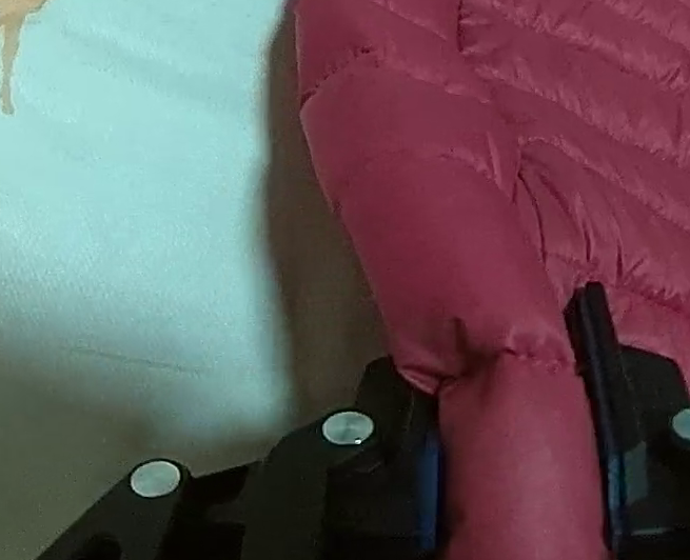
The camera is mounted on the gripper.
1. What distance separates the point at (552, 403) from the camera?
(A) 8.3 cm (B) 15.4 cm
(A)
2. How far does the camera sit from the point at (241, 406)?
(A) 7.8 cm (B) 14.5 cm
(B)
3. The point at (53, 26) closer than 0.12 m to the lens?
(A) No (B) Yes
(A)
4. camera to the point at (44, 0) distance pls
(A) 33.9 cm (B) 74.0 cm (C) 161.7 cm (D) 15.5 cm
(D)
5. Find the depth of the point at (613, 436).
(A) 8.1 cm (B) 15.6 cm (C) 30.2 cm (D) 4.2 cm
(A)
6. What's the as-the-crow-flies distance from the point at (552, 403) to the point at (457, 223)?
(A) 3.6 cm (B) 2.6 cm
(A)
